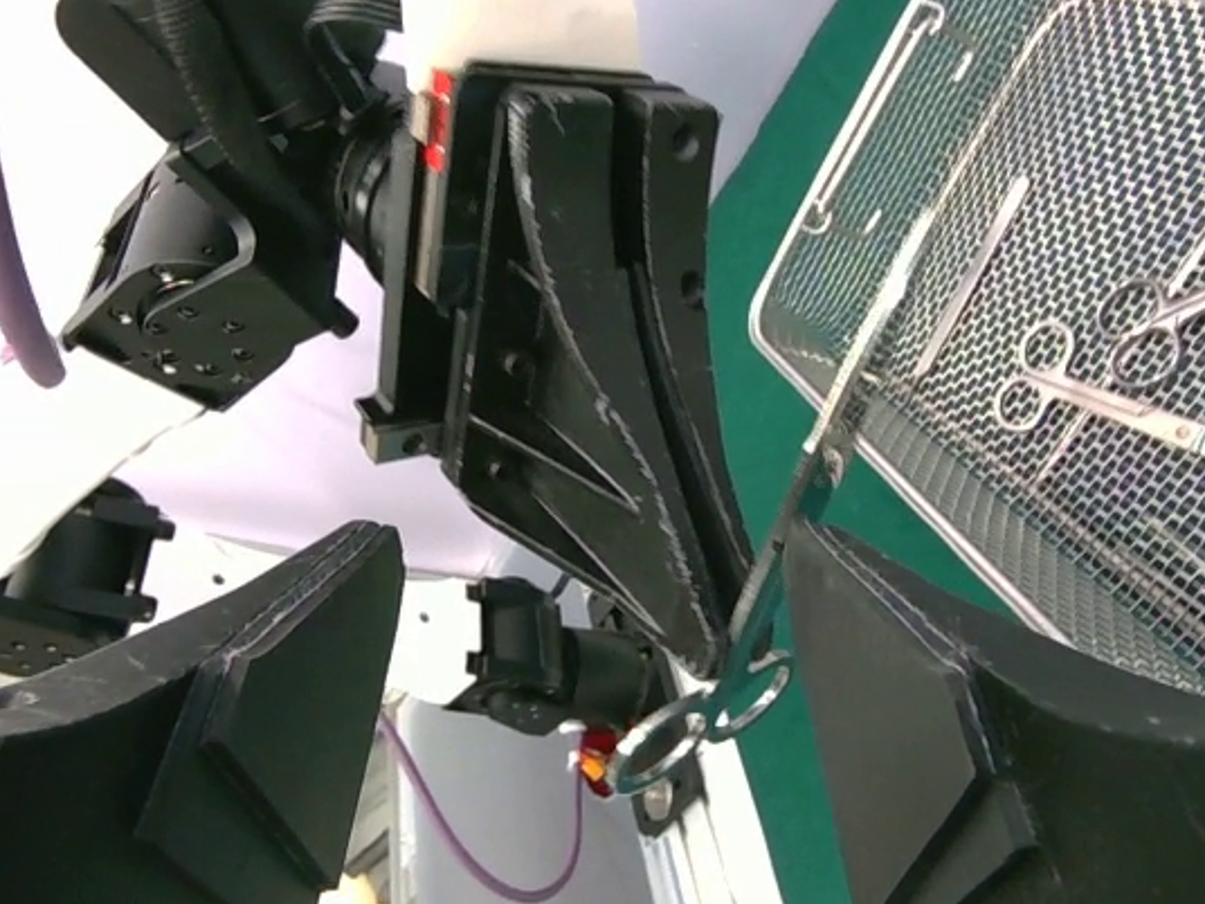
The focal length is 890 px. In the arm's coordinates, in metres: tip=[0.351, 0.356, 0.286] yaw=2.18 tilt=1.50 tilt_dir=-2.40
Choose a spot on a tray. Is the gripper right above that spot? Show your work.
Tray: pixel (1093, 147)
Going straight down, the gripper lands at: (755, 566)
Error right in the image ≈ -0.007 m (as if seen from straight overhead; perspective puts the point's pixel right of the landing spot)
Error up in the image ≈ 0.249 m
Image right, in the arm's axes = (cos(yaw), sin(yaw)) = (cos(2.18), sin(2.18)) = (-0.572, 0.820)
Image up, in the arm's axes = (-sin(yaw), cos(yaw)) = (-0.820, -0.572)
Move = error right × image right + error up × image up = -0.007 × (-0.572, 0.820) + 0.249 × (-0.820, -0.572) = (-0.200, -0.148) m
New position = tip + move = (0.351, 0.356) + (-0.200, -0.148) = (0.151, 0.208) m
Length of the move = √((-0.200)² + (-0.148)²) = 0.249 m
Lined up (within 0.02 m)? 0.249 ≥ 0.02, so no
